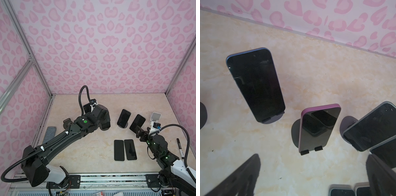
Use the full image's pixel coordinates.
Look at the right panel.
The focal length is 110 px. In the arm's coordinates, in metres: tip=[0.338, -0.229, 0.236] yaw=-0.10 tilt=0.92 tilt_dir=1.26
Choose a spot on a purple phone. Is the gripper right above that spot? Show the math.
Purple phone: pixel (319, 127)
Where the gripper would land: (289, 154)
Error right in the picture ≈ 0.043 m
Error up in the picture ≈ 0.045 m
Picture right, in the arm's axes = (cos(yaw), sin(yaw)) = (cos(-0.10), sin(-0.10)) = (0.995, -0.100)
Picture up, in the arm's axes = (-sin(yaw), cos(yaw)) = (0.100, 0.995)
Move = error right · picture right + error up · picture up = 0.043 · (0.995, -0.100) + 0.045 · (0.100, 0.995) = (0.047, 0.040) m
Goal = tip + move = (0.338, -0.229) + (0.047, 0.040) = (0.385, -0.189) m
Length of the move = √(0.047² + 0.040²) = 0.062 m
Lined up (within 0.02 m)? 0.062 ≥ 0.02, so no
